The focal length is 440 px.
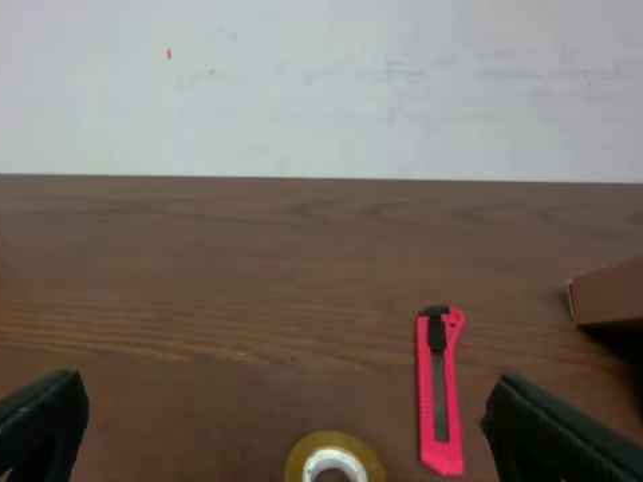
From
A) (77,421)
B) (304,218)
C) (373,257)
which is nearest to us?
(77,421)

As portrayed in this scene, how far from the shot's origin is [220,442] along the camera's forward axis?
26.5 cm

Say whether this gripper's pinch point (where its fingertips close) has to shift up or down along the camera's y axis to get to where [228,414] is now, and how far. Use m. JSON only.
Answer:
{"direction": "down", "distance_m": 0.081}

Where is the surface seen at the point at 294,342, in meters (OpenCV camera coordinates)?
(-0.022, 0.080, 0.343)

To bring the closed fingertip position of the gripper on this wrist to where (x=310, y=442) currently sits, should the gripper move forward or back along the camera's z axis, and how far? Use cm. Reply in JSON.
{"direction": "forward", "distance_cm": 15.7}

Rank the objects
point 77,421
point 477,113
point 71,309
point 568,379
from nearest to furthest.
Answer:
point 77,421, point 568,379, point 71,309, point 477,113

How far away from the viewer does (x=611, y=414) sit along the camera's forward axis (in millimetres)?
296

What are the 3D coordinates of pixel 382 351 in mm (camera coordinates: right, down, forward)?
(46, 84, 338)

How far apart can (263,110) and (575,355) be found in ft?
1.373

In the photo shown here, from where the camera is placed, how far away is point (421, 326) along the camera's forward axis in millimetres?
357

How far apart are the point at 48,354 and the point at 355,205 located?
36.4 centimetres

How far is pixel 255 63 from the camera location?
51.5 centimetres

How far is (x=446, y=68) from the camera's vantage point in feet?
1.716

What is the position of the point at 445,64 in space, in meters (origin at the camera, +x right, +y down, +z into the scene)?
(0.143, -0.206, 0.521)

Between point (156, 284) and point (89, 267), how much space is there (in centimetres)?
8.3

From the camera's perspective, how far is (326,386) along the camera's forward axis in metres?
0.306

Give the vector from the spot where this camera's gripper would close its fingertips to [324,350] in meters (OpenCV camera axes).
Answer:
(0.012, 0.050, 0.242)

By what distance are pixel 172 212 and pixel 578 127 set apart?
0.514m

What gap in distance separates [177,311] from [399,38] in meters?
0.386

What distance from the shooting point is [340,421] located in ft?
0.928

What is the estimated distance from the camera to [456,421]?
283 mm

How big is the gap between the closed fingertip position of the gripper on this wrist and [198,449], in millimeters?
201

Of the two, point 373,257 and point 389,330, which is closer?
point 389,330

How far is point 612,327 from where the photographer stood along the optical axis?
342 millimetres

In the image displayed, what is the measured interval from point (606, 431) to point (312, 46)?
507mm

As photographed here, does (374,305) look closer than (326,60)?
Yes

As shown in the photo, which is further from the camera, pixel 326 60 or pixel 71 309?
pixel 326 60
